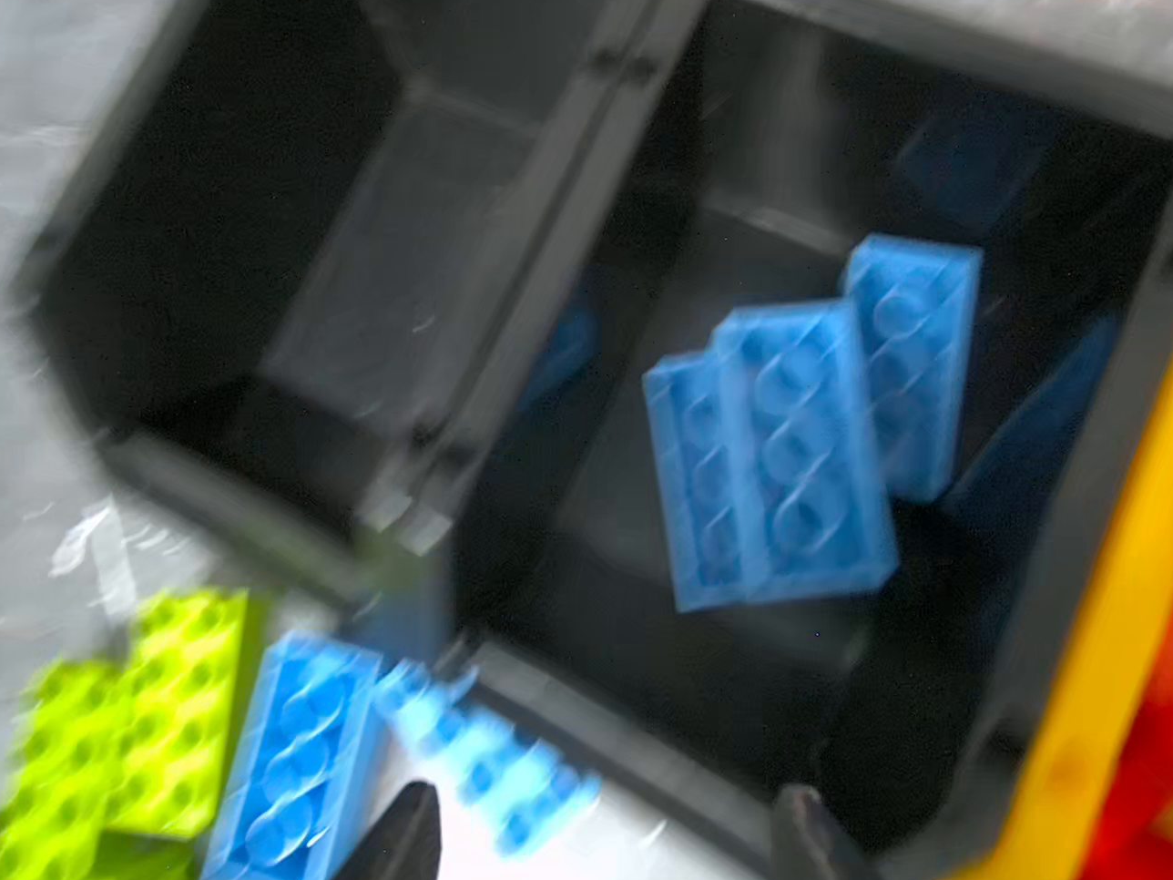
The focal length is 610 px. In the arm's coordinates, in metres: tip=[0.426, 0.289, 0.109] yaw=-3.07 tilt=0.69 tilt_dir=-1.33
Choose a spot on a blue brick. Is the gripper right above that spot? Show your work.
Blue brick: pixel (910, 281)
Going straight down, the gripper lands at: (629, 737)
Gap right in the image ≈ 0.078 m
Gap up in the image ≈ 0.110 m
Image right, in the arm's axes = (cos(yaw), sin(yaw)) = (cos(-3.07), sin(-3.07)) = (-0.997, -0.072)
Image up, in the arm's axes = (-sin(yaw), cos(yaw)) = (0.072, -0.997)
Move = gap right × image right + gap up × image up = 0.078 × (-0.997, -0.072) + 0.110 × (0.072, -0.997) = (-0.070, -0.115) m
New position = tip + move = (0.426, 0.289) + (-0.070, -0.115) = (0.356, 0.174) m
Distance to move = √((-0.070)² + (-0.115)²) = 0.135 m
Lined up (within 0.02 m)? 0.135 ≥ 0.02, so no
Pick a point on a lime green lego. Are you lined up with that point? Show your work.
Lime green lego: pixel (187, 680)
Going straight down, the gripper lands at: (629, 737)
Gap right in the image ≈ -0.138 m
Gap up in the image ≈ 0.008 m
Image right, in the arm's axes = (cos(yaw), sin(yaw)) = (cos(-3.07), sin(-3.07)) = (-0.997, -0.072)
Image up, in the arm's axes = (-sin(yaw), cos(yaw)) = (0.072, -0.997)
Move = gap right × image right + gap up × image up = -0.138 × (-0.997, -0.072) + 0.008 × (0.072, -0.997) = (0.138, 0.002) m
New position = tip + move = (0.426, 0.289) + (0.138, 0.002) = (0.564, 0.291) m
Distance to move = √(0.138² + 0.002²) = 0.138 m
Lined up (within 0.02 m)? 0.138 ≥ 0.02, so no
